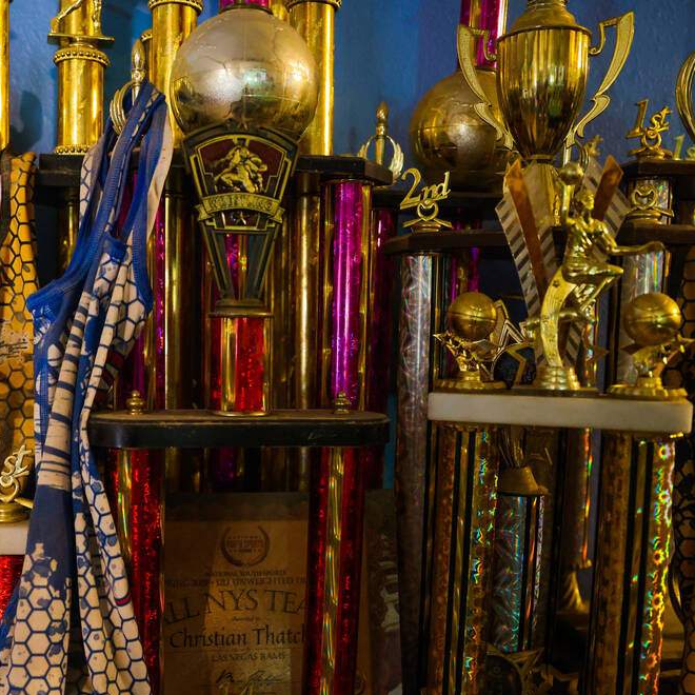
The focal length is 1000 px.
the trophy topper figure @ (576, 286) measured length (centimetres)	13.6
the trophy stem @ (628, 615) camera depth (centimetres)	61.5
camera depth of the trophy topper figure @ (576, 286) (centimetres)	61.5
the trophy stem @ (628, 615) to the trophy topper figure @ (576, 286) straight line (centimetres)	20.4
